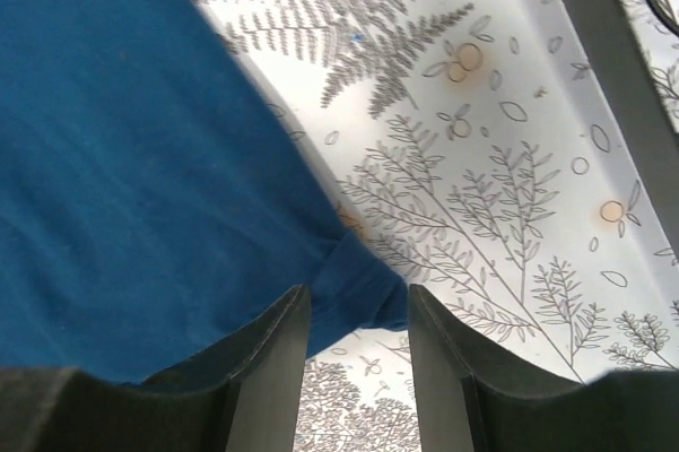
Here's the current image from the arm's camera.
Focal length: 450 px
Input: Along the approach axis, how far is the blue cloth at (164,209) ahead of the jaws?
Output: ~5.1 centimetres.
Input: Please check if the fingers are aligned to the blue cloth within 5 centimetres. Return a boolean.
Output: False
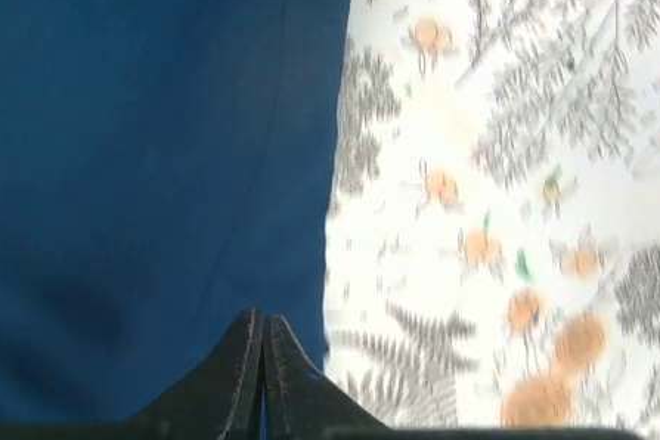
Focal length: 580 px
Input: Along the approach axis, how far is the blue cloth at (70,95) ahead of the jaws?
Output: ~9.7 centimetres.
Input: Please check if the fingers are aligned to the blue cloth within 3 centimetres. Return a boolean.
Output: False
